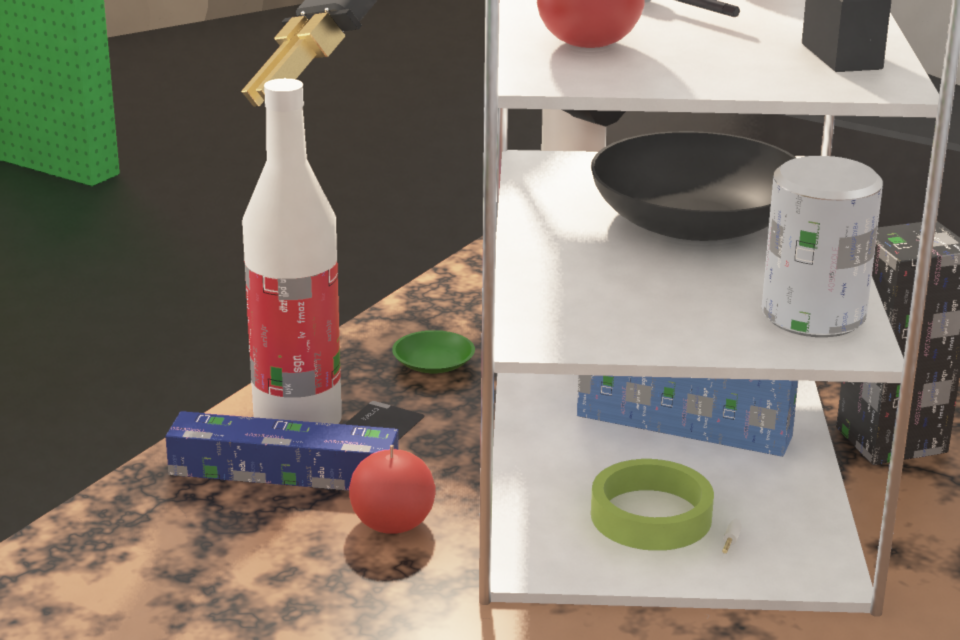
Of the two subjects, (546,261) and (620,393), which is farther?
(620,393)

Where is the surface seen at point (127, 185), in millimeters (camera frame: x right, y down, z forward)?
(-771, -294, 3810)

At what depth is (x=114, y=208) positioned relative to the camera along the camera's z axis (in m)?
3.695

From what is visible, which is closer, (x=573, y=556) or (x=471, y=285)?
(x=573, y=556)

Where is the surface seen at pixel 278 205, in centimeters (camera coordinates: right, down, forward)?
(-16.1, -9.1, 139.1)

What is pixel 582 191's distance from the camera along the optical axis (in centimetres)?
145.2

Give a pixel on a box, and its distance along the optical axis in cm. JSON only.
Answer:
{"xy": [271, 449], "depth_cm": 139.5}

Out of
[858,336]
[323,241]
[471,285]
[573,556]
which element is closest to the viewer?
[858,336]

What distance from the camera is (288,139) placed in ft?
4.525

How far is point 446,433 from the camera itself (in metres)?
1.486

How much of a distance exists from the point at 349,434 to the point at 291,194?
199mm

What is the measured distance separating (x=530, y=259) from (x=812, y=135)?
0.641m

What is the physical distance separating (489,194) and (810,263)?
0.768 feet

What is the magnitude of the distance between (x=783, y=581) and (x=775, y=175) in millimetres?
303

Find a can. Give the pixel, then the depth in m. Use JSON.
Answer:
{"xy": [821, 245], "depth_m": 1.183}

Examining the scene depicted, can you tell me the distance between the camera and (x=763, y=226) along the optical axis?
1.336m

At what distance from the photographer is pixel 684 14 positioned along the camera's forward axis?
4.121ft

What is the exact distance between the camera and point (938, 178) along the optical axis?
1106 millimetres

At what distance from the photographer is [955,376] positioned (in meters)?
1.430
